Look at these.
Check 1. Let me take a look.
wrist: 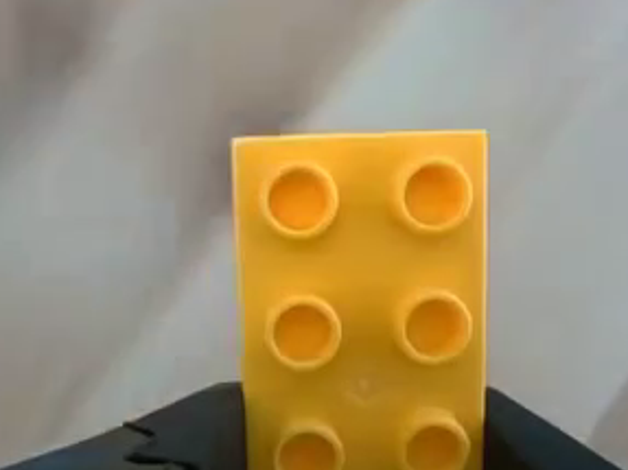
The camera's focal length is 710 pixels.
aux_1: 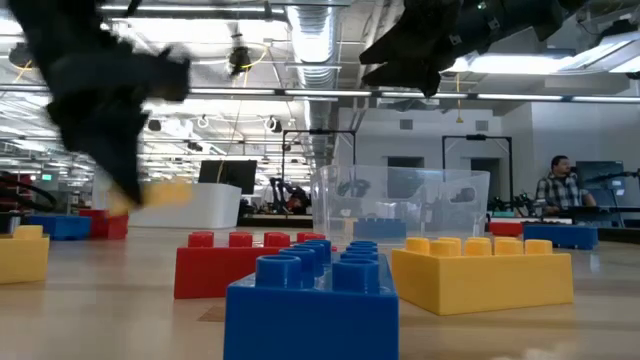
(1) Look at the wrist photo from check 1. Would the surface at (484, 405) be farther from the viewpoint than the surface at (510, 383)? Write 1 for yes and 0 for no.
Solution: 0
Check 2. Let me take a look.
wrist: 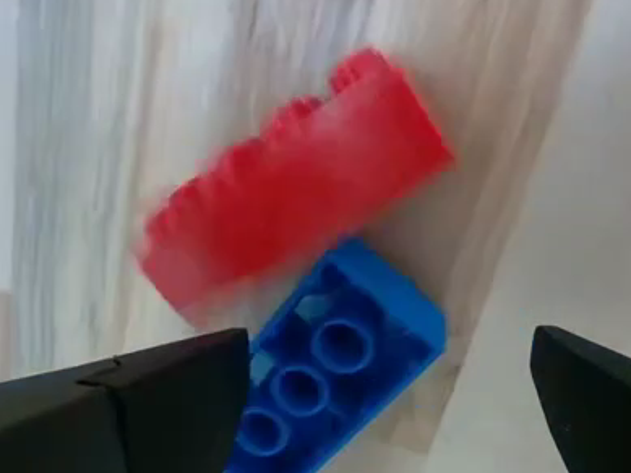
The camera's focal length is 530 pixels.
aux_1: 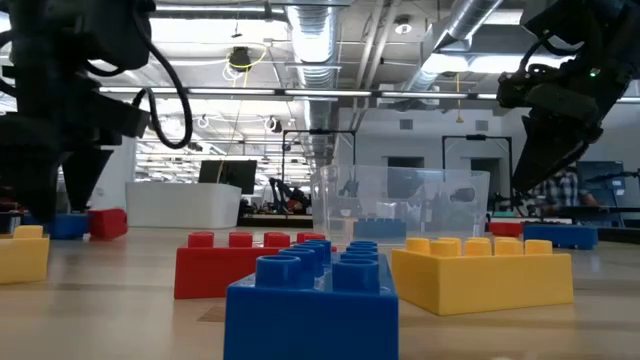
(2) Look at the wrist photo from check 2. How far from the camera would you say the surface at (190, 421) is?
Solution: about 7.7 cm
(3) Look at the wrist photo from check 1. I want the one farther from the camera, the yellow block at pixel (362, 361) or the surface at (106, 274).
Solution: the surface at (106, 274)
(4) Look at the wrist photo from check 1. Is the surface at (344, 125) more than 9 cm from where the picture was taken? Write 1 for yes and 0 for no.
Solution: 1
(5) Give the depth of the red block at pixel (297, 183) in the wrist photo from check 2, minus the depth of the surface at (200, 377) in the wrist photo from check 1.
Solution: -4.5 cm
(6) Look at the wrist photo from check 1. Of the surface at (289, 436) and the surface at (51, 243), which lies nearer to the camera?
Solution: the surface at (289, 436)
